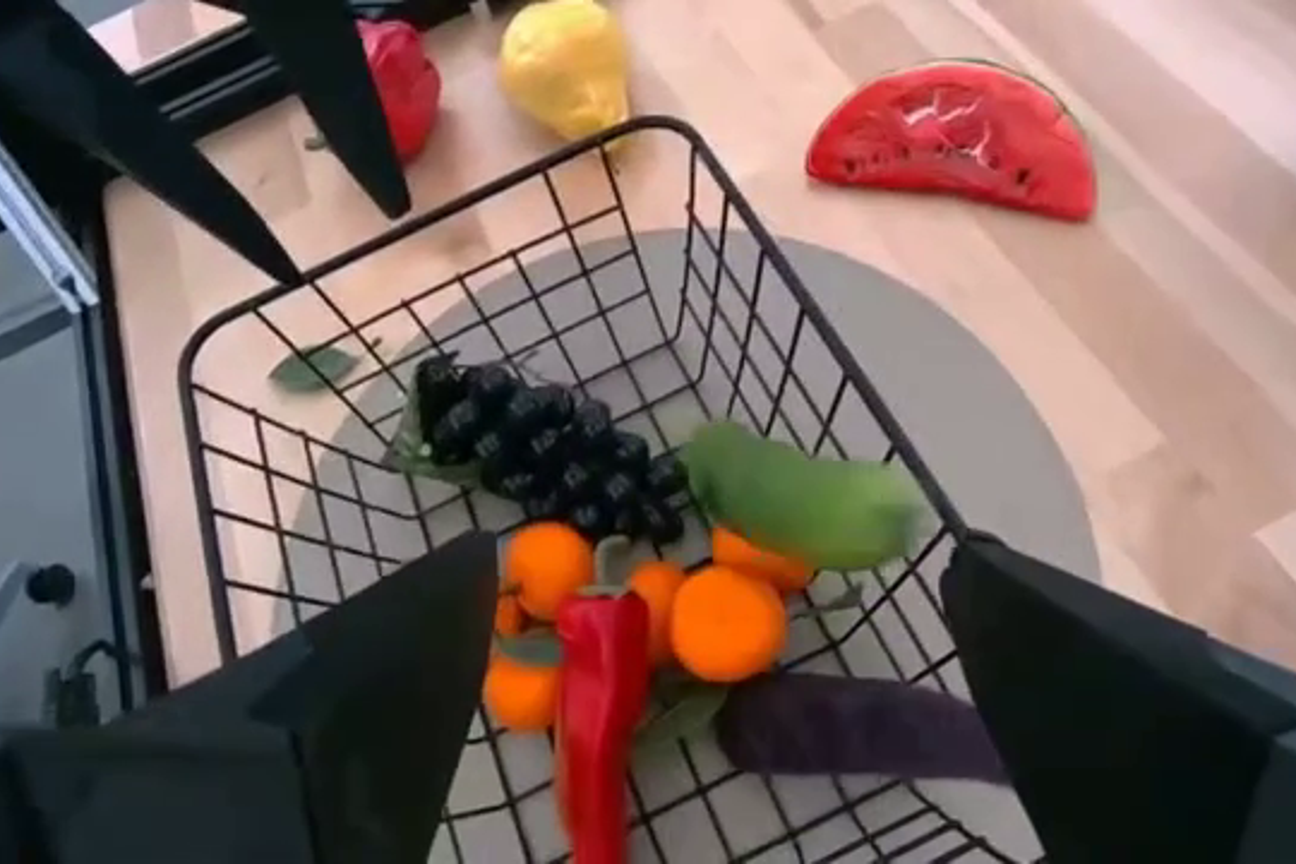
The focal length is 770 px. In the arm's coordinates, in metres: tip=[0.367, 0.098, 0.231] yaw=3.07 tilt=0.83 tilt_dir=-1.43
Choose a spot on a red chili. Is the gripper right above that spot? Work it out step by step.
Red chili: at (598, 622)
Spot straight below the gripper: (802, 703)
Error right in the image ≈ -0.071 m
Error up in the image ≈ 0.028 m
Image right, in the arm's axes = (cos(yaw), sin(yaw)) = (cos(3.07), sin(3.07)) = (-0.997, 0.072)
Image up, in the arm's axes = (-sin(yaw), cos(yaw)) = (-0.072, -0.997)
Move = error right × image right + error up × image up = -0.071 × (-0.997, 0.072) + 0.028 × (-0.072, -0.997) = (0.069, -0.033) m
Goal = tip + move = (0.367, 0.098) + (0.069, -0.033) = (0.436, 0.065) m
Length of the move = √(0.069² + (-0.033)²) = 0.076 m
Lined up (within 0.02 m)? 0.076 ≥ 0.02, so no
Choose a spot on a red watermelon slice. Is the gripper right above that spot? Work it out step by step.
Red watermelon slice: at (951, 128)
Spot straight below the gripper: (802, 703)
Error right in the image ≈ 0.099 m
Error up in the image ≈ 0.289 m
Image right, in the arm's axes = (cos(yaw), sin(yaw)) = (cos(3.07), sin(3.07)) = (-0.997, 0.072)
Image up, in the arm's axes = (-sin(yaw), cos(yaw)) = (-0.072, -0.997)
Move = error right × image right + error up × image up = 0.099 × (-0.997, 0.072) + 0.289 × (-0.072, -0.997) = (-0.120, -0.281) m
Goal = tip + move = (0.367, 0.098) + (-0.120, -0.281) = (0.247, -0.183) m
Length of the move = √((-0.120)² + (-0.281)²) = 0.306 m
Lined up (within 0.02 m)? 0.306 ≥ 0.02, so no
